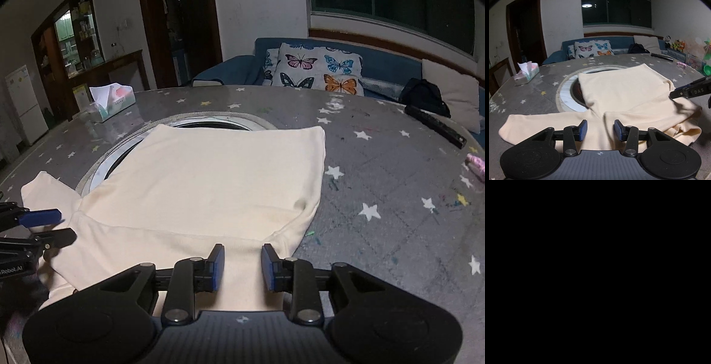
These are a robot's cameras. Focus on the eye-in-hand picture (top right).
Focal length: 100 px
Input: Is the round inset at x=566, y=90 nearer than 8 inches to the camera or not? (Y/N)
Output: N
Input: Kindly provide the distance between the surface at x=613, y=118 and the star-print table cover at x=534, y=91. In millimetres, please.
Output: 285 millimetres
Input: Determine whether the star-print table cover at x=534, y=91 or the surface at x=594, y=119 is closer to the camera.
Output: the surface at x=594, y=119
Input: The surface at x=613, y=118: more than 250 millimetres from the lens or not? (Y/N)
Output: N
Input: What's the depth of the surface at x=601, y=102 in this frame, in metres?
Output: 0.239 metres
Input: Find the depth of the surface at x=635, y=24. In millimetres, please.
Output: 2262 millimetres
